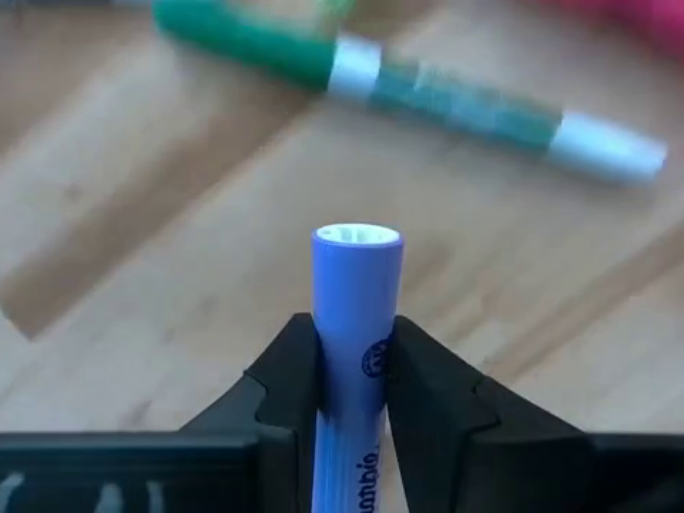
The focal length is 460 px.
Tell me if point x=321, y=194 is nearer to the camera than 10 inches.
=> yes
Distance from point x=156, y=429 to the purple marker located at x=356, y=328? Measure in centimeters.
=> 8.9 centimeters
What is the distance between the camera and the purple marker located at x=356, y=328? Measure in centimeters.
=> 8.8 centimeters
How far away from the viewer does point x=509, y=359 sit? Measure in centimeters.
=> 14.1 centimeters
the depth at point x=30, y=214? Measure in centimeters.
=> 12.9 centimeters
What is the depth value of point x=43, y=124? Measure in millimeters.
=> 126 millimeters
